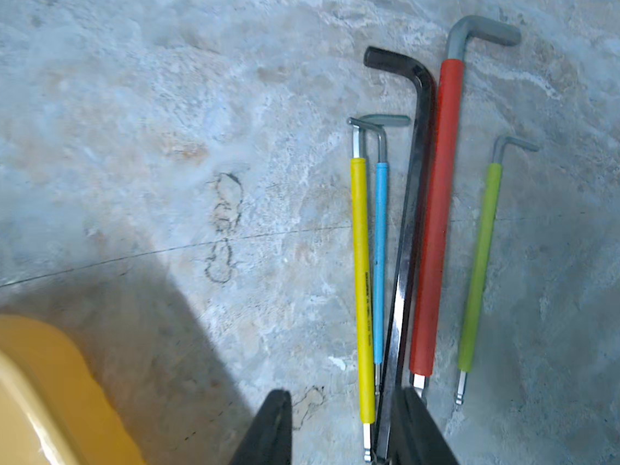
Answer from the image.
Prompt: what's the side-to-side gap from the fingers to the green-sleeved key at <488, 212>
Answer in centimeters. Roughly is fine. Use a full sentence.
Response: Compared with the fingertips, the green-sleeved key at <488, 212> sits off to the side by 10 centimeters right.

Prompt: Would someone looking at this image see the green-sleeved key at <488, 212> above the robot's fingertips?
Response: Yes.

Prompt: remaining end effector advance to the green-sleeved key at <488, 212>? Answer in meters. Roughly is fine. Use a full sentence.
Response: For the fingertips to be even with the green-sleeved key at <488, 212>, the arm must advance 0.15 meters.

